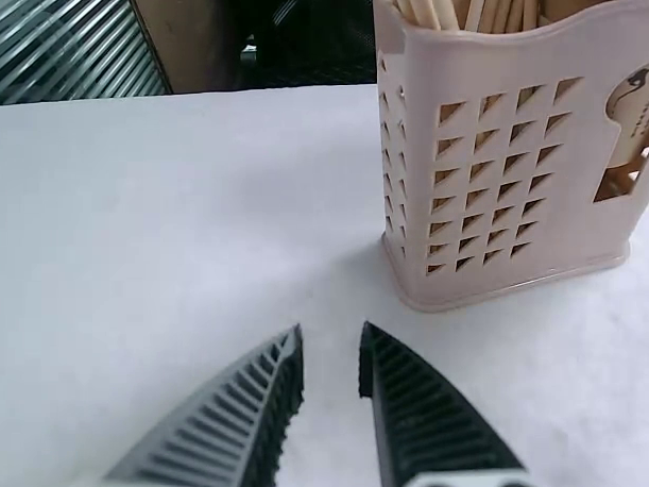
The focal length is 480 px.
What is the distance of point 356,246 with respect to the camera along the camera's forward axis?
305 mm

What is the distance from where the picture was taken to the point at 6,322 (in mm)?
304

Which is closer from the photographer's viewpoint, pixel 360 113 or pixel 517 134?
pixel 517 134

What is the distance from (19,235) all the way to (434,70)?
1.103 ft

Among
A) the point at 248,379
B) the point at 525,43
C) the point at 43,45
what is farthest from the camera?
the point at 43,45

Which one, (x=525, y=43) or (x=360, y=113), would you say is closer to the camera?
(x=525, y=43)

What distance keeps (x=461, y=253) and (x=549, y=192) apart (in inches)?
1.93

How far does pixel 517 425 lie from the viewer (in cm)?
21.6

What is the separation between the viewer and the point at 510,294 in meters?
0.263

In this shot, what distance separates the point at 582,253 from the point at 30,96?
0.694m

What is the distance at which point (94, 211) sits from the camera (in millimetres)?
370

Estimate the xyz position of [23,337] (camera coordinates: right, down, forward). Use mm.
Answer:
(-182, 57, 294)

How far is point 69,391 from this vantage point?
26.3 cm

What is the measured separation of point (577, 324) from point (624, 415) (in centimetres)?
4.8

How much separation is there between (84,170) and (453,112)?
34.0 centimetres

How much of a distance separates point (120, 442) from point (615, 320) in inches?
10.09

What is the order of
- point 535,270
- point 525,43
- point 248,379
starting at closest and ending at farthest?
point 248,379 → point 525,43 → point 535,270

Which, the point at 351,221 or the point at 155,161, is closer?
the point at 351,221

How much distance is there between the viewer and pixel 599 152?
0.685 ft

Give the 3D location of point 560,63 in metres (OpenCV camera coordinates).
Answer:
(0.083, -0.063, 0.169)

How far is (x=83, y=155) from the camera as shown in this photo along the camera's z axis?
1.397 ft

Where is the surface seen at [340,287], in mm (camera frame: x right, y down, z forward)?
(10, 26, 285)

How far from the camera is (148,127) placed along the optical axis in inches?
17.49
